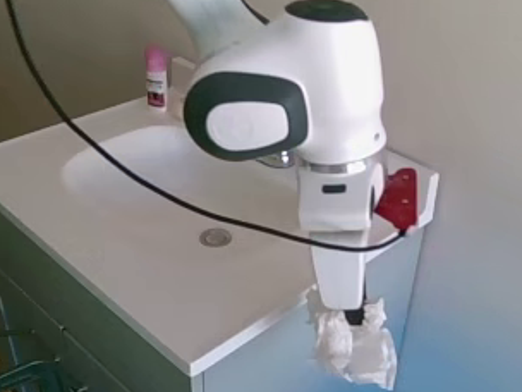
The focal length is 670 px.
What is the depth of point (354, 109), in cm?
57.8
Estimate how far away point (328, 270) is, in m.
0.60
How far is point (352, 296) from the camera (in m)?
0.61
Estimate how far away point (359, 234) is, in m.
0.59
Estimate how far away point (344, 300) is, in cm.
61.1
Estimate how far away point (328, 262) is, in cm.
59.7
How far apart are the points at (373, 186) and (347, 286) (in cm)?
9.2
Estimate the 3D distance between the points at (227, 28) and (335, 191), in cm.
20.1
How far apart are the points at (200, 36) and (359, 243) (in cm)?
26.4
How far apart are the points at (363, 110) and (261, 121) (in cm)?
8.9
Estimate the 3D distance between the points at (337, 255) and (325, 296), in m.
0.04
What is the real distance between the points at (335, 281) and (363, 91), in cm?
16.7
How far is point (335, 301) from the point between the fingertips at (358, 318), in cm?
14.4
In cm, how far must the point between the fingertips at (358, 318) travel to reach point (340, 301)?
14.4
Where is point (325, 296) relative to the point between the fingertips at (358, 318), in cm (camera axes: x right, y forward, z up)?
-4.7, -13.5, 4.0
